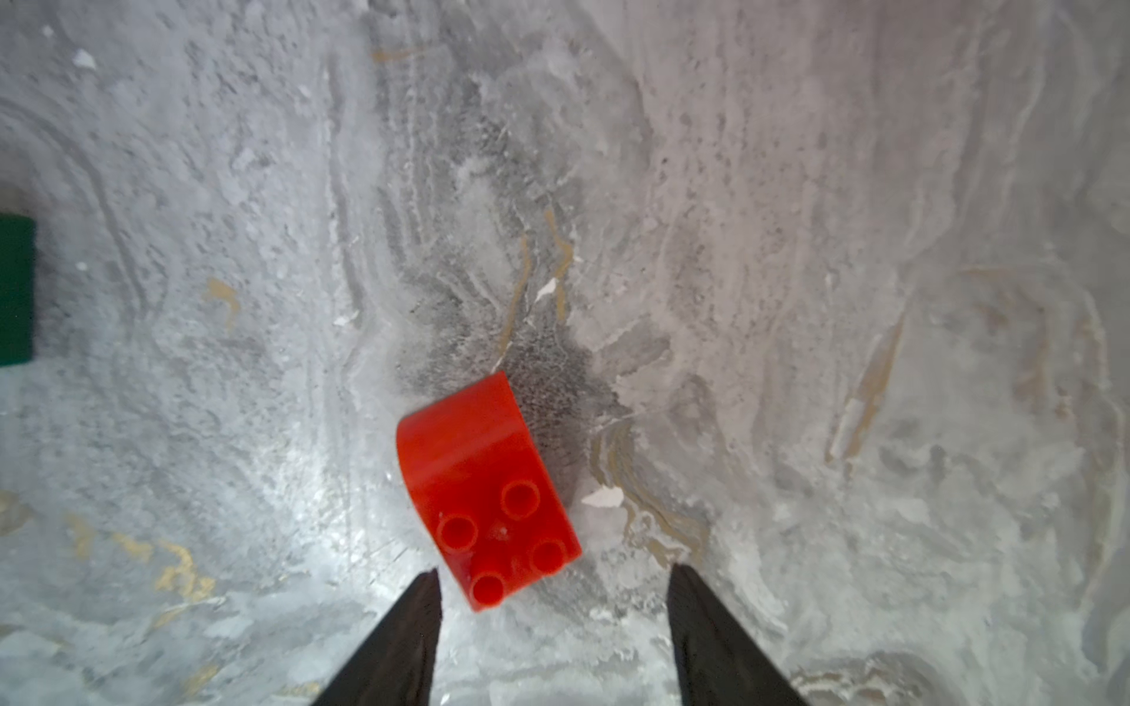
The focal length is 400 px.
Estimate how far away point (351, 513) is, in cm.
10.9
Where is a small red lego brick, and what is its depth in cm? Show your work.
Location: (477, 479)
Edges: (423, 521), (544, 468)
Apparent size = √((544 − 423)² + (521 − 468)²) = 132 px
Real size ≈ 3.0 cm
Depth = focal length × real size ÷ apparent size = 400 × 3.0 ÷ 132 = 9.1 cm
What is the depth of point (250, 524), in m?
0.105
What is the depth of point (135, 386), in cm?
9.5
